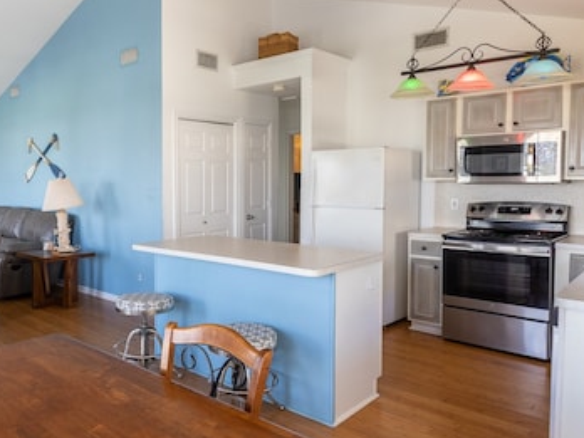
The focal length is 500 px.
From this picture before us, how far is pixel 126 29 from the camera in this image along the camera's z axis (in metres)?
5.12

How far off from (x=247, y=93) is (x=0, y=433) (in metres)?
5.21

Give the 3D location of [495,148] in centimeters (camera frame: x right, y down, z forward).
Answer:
(172, -63, 465)

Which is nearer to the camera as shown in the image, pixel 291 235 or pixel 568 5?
pixel 568 5

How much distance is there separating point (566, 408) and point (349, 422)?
1.13 metres

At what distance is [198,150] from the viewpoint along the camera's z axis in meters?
5.37

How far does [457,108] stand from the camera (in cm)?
482

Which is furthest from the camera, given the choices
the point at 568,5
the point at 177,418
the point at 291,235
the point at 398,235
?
the point at 291,235

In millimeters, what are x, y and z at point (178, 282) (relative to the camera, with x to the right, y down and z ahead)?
(-836, 463, 3554)

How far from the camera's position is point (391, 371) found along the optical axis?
3.90 metres

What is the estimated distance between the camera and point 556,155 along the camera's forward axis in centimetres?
445

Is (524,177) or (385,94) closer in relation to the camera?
(524,177)

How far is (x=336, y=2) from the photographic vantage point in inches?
225

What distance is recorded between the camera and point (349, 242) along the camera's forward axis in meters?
4.95

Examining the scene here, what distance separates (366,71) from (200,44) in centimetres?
185

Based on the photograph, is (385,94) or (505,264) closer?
(505,264)

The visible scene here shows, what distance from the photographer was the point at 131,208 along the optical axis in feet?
17.2

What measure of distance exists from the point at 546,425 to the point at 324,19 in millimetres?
4500

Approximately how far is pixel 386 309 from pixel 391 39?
279 cm

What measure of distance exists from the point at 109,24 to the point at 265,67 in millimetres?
1875

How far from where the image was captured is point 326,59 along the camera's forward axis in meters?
5.29

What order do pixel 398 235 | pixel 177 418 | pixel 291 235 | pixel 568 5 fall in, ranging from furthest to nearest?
pixel 291 235 > pixel 398 235 > pixel 568 5 > pixel 177 418

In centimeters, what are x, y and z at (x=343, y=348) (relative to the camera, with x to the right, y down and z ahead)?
(27, 74, 299)
